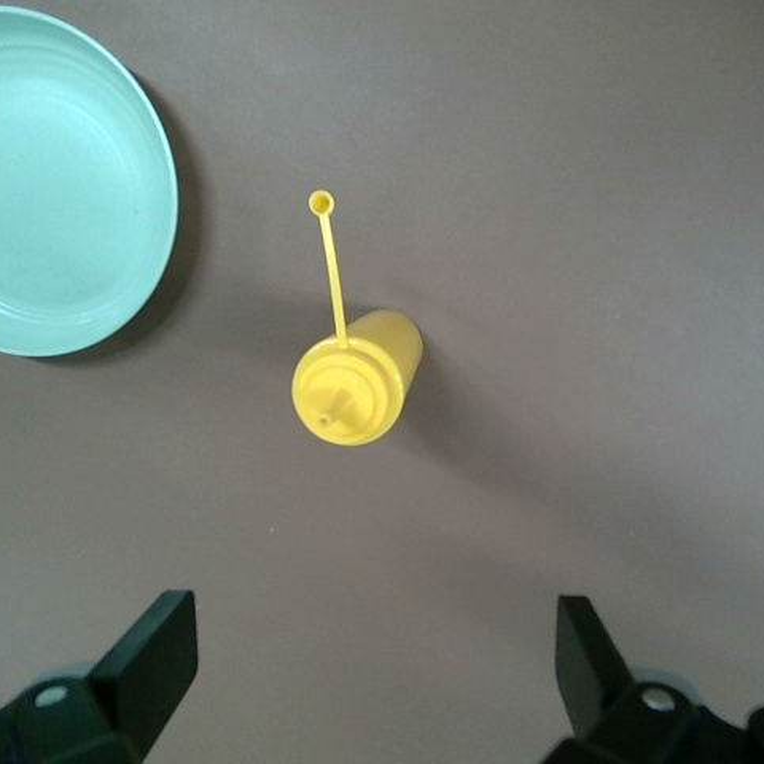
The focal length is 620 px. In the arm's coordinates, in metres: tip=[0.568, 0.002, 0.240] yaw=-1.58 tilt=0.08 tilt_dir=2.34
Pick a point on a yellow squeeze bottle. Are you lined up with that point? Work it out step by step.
Yellow squeeze bottle: pixel (352, 381)
Spot straight below the gripper: (423, 412)
Error right in the picture: about -0.021 m
Error up in the picture: about 0.046 m
Picture right, in the arm's axes = (cos(yaw), sin(yaw)) = (cos(-1.58), sin(-1.58)) = (-0.009, -1.000)
Picture up, in the arm's axes = (-sin(yaw), cos(yaw)) = (1.000, -0.009)
Move = error right * picture right + error up * picture up = -0.021 * (-0.009, -1.000) + 0.046 * (1.000, -0.009) = (0.046, 0.021) m
Goal = tip + move = (0.568, 0.002) + (0.046, 0.021) = (0.614, 0.023) m
Distance to move = sqrt(0.046^2 + 0.021^2) = 0.051 m
Lined up (within 0.02 m)? 0.051 >= 0.02, so no
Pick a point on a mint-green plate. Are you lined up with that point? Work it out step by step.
Mint-green plate: pixel (45, 183)
Spot straight below the gripper: (423, 412)
Error right in the picture: about -0.236 m
Error up in the picture: about 0.148 m
Picture right, in the arm's axes = (cos(yaw), sin(yaw)) = (cos(-1.58), sin(-1.58)) = (-0.009, -1.000)
Picture up, in the arm's axes = (-sin(yaw), cos(yaw)) = (1.000, -0.009)
Move = error right * picture right + error up * picture up = -0.236 * (-0.009, -1.000) + 0.148 * (1.000, -0.009) = (0.150, 0.235) m
Goal = tip + move = (0.568, 0.002) + (0.150, 0.235) = (0.718, 0.237) m
Distance to move = sqrt(0.150^2 + 0.235^2) = 0.279 m
Lined up (within 0.02 m)? 0.279 >= 0.02, so no
